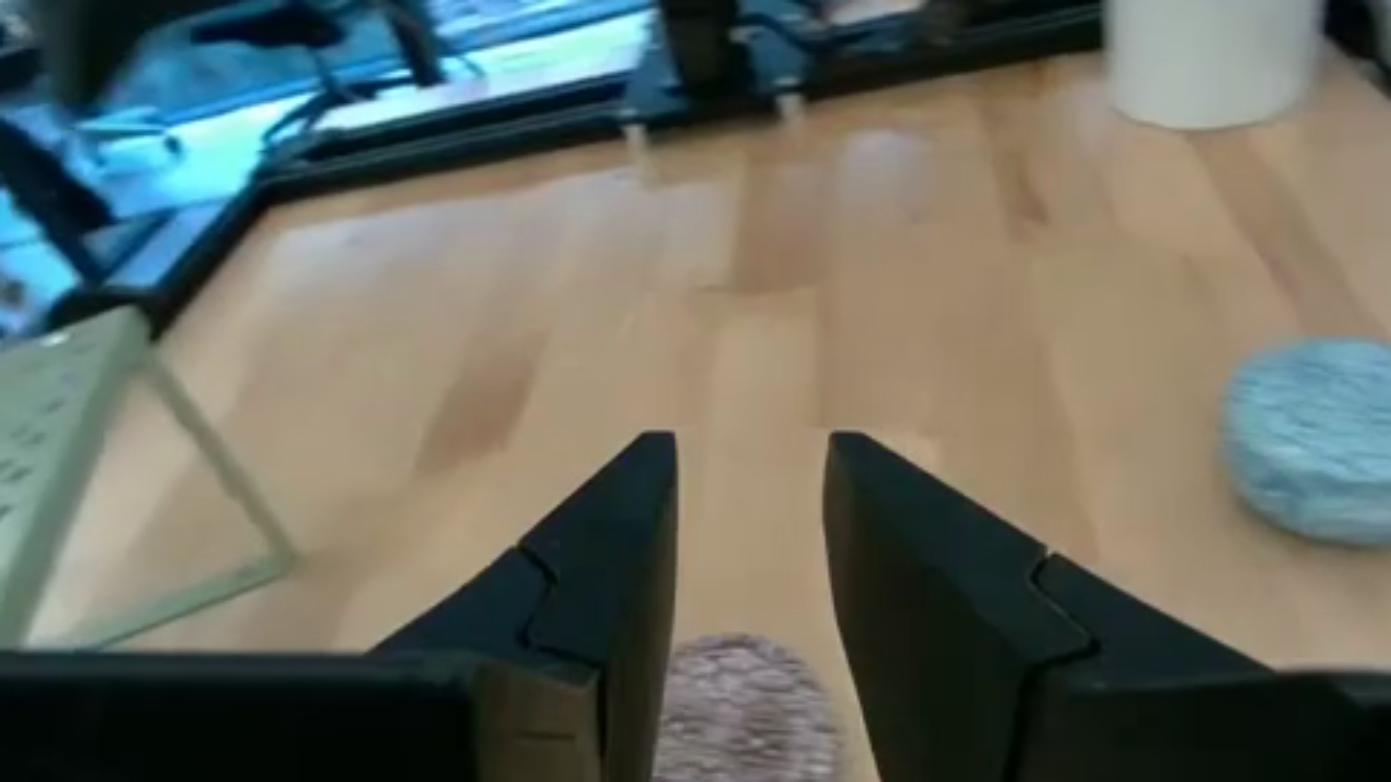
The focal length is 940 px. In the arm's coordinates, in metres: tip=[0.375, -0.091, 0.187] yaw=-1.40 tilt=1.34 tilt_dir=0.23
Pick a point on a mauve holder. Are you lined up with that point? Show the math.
Mauve holder: pixel (746, 711)
Spot straight below the gripper: below the image
Gap right in the image ≈ -0.025 m
Gap up in the image ≈ 0.076 m
Image right, in the arm's axes = (cos(yaw), sin(yaw)) = (cos(-1.40), sin(-1.40)) = (0.170, -0.985)
Image up, in the arm's axes = (-sin(yaw), cos(yaw)) = (0.985, 0.170)
Move = gap right × image right + gap up × image up = -0.025 × (0.170, -0.985) + 0.076 × (0.985, 0.170) = (0.071, 0.038) m
New position = tip + move = (0.375, -0.091) + (0.071, 0.038) = (0.446, -0.053) m
Distance to move = √(0.071² + 0.038²) = 0.081 m
Lined up (within 0.02 m)? 0.081 ≥ 0.02, so no
